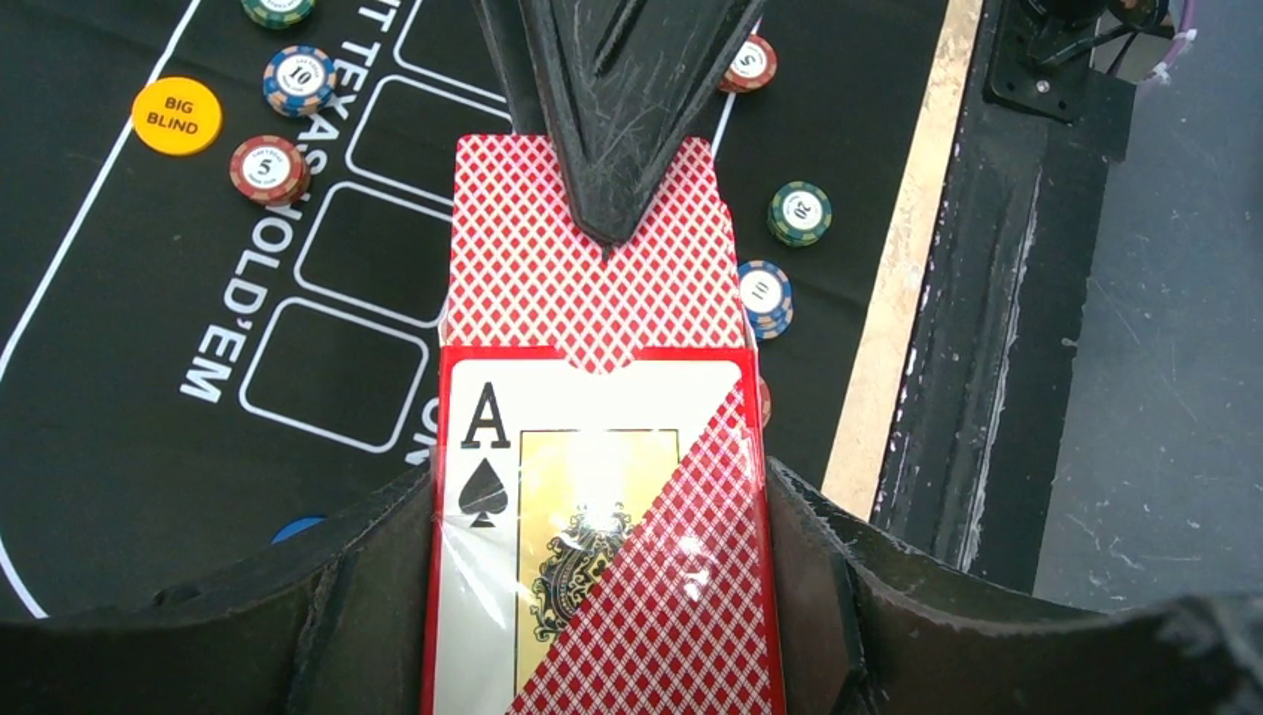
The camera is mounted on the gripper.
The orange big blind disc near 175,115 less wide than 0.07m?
yep

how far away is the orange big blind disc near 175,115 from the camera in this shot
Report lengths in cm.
38.6cm

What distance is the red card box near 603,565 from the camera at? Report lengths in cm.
11.5cm

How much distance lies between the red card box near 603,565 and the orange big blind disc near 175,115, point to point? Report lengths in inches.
17.0in

